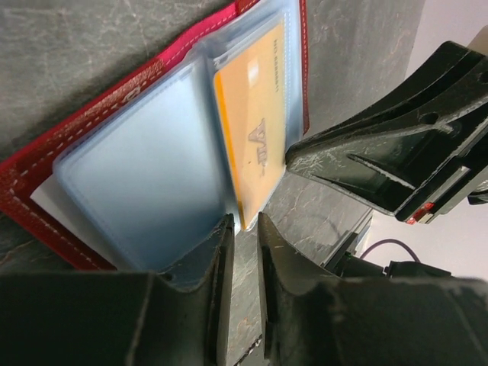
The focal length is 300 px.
What distance lies between the orange VIP card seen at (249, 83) and the tips of the gripper? I need it in cm.
Approximately 6.7 cm.
Right or left: which way to slide the gripper toward the red cover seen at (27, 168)?
Left!
